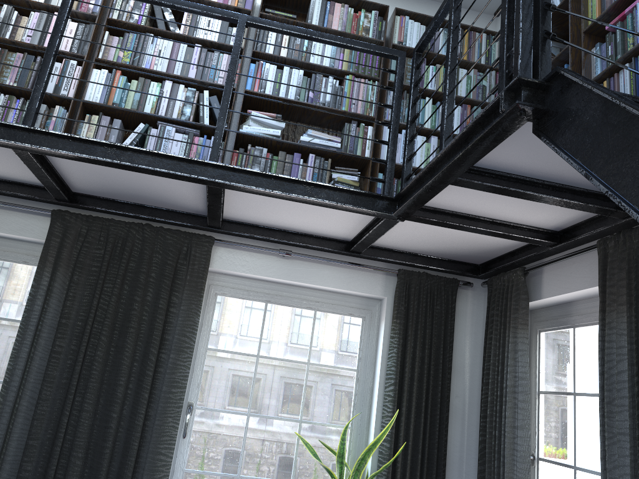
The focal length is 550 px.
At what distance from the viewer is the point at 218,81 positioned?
344 centimetres

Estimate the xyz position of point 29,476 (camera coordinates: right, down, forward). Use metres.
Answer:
(-1.47, 1.32, 2.80)

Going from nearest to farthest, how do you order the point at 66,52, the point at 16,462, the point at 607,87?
1. the point at 607,87
2. the point at 16,462
3. the point at 66,52

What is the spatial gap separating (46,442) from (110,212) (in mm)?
1286

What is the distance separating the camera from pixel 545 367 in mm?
3079

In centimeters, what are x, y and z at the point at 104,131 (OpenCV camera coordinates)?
(-125, -50, 321)

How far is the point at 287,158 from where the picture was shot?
3.37 metres

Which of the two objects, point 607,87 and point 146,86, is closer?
point 607,87

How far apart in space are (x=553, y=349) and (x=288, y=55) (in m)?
2.38

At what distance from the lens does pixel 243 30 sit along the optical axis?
2.79 metres

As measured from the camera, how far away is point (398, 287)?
3.46 meters

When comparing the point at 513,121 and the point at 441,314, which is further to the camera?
the point at 441,314

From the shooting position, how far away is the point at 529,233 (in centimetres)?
279

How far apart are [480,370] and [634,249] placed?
1.56 metres

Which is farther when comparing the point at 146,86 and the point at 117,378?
the point at 146,86

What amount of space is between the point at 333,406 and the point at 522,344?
1.21 m

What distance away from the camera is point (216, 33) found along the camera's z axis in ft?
11.5

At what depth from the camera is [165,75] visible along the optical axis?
337cm

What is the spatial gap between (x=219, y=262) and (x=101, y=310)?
717mm

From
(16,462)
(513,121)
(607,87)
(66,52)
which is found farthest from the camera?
(66,52)

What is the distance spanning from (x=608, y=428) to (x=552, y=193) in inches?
36.7

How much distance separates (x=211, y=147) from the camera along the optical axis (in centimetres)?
259

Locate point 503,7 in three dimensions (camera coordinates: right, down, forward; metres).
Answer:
(0.61, -0.70, 1.84)
